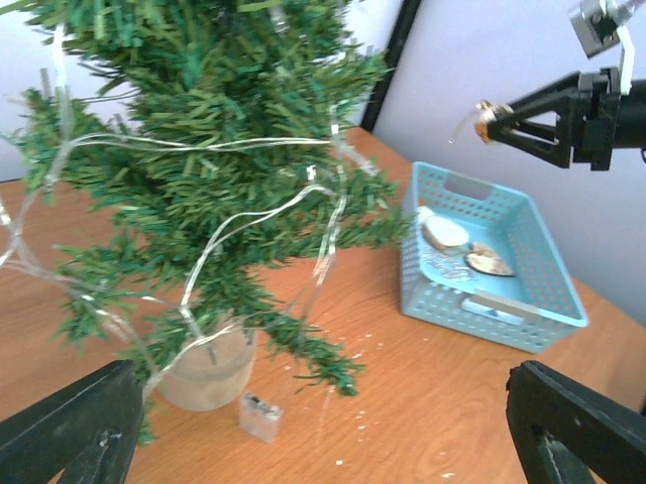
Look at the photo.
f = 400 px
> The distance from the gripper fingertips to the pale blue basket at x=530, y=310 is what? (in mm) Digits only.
426
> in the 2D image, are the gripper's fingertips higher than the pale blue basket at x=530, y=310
no
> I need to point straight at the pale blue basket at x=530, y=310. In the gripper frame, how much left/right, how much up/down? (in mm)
235 right and 184 down
